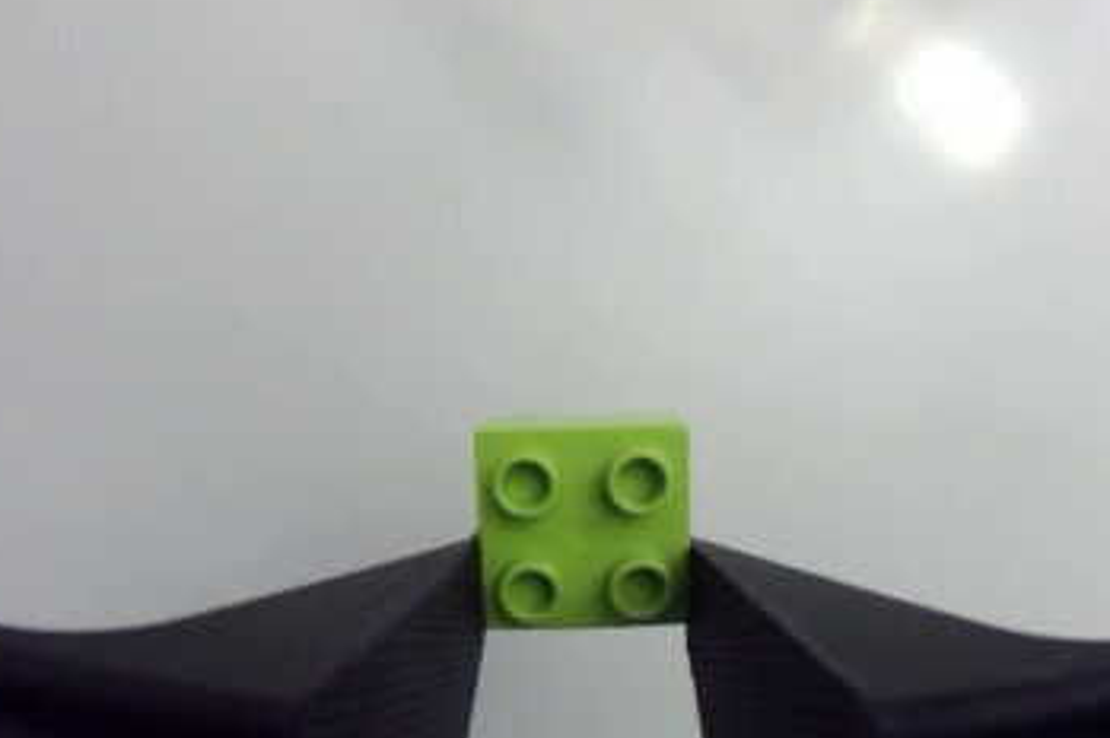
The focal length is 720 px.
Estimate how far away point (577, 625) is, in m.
0.103
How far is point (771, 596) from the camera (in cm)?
7.4
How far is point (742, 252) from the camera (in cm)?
23.8
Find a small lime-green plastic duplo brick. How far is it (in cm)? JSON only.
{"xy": [583, 478], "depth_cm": 10.3}
